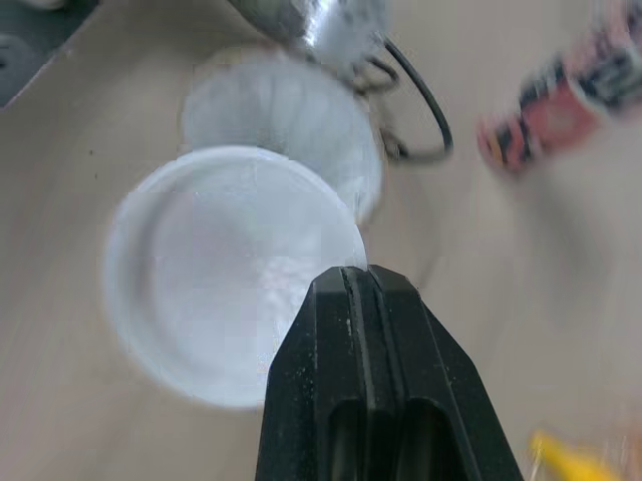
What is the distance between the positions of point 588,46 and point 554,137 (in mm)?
64

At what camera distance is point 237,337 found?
10.9cm

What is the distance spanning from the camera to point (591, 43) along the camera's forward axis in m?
0.25

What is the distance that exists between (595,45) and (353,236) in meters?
0.26

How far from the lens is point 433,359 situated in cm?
6.2

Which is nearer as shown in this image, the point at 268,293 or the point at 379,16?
the point at 268,293

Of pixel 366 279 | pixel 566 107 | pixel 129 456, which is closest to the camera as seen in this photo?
pixel 366 279

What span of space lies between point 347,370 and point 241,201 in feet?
0.20

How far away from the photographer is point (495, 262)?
1.040ft

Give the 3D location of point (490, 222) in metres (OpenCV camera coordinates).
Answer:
(0.141, -0.017, 0.325)

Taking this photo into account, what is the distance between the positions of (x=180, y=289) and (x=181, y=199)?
2.4cm

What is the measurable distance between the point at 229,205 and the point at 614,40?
271mm

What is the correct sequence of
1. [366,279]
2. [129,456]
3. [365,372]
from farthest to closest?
[129,456], [366,279], [365,372]

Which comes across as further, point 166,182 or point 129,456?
point 129,456

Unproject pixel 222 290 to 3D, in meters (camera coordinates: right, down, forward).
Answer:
(-0.028, 0.013, 0.110)

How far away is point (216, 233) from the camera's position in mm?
108

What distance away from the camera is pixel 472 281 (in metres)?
0.30

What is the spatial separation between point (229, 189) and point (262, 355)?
4.6 cm

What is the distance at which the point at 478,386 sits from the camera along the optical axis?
6.2 cm

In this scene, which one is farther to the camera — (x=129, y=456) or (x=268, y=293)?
(x=129, y=456)

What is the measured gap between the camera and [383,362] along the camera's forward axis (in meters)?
0.06

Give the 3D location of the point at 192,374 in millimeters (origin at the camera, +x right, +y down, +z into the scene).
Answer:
(-34, 34, 103)

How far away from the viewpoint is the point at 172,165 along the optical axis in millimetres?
93
